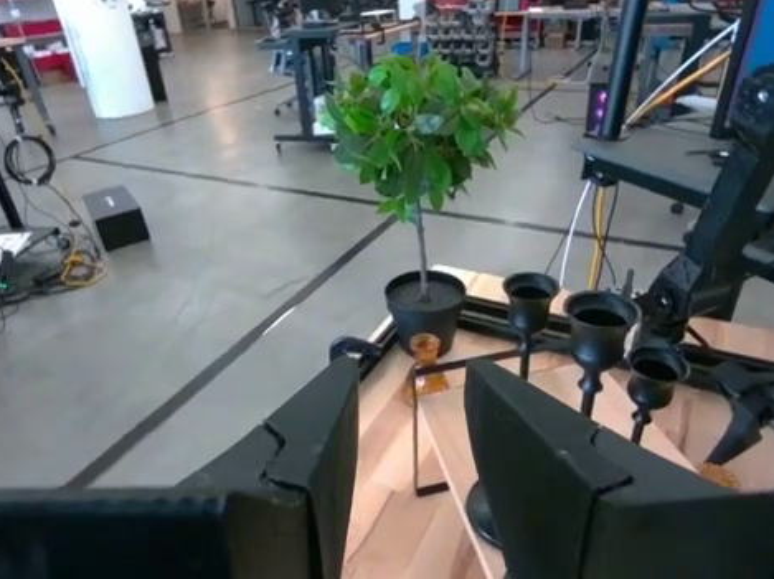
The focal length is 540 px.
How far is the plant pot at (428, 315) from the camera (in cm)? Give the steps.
True span ≈ 10.1 cm
Edges: (390, 313), (459, 313)
Span in the image = 459 - 390 = 69 px
Distance from the camera = focal length * true span / span in the image = 540 * 10.1 / 69 = 79.0 cm
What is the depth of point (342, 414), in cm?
8.0
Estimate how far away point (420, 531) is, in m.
0.555
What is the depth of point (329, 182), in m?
3.963
